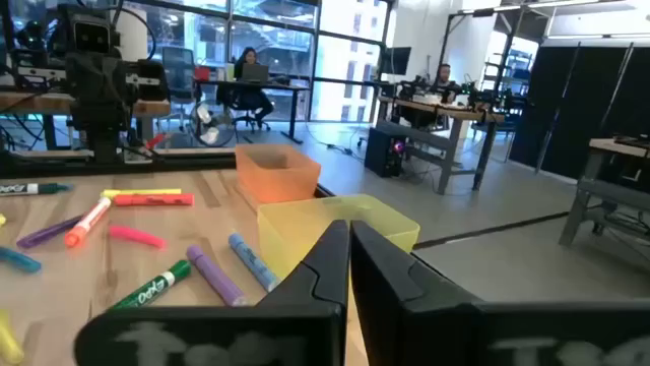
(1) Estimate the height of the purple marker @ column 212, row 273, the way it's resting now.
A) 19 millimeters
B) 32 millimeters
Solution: A)
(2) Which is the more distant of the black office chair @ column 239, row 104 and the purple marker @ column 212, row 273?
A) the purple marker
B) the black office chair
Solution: B)
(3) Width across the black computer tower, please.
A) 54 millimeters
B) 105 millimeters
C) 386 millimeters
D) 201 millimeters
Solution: C)
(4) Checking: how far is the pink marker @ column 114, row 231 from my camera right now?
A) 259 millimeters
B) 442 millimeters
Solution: B)
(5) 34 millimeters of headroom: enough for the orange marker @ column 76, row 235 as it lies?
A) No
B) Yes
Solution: B)
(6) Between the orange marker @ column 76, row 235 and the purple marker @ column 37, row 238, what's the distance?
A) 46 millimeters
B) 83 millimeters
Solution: A)
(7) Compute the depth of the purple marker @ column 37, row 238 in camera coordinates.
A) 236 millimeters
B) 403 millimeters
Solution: B)
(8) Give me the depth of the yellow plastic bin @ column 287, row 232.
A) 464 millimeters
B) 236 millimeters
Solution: A)
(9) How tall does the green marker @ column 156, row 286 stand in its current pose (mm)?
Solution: 19 millimeters
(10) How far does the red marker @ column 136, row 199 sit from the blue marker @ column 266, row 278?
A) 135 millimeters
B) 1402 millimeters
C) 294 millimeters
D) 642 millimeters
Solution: C)
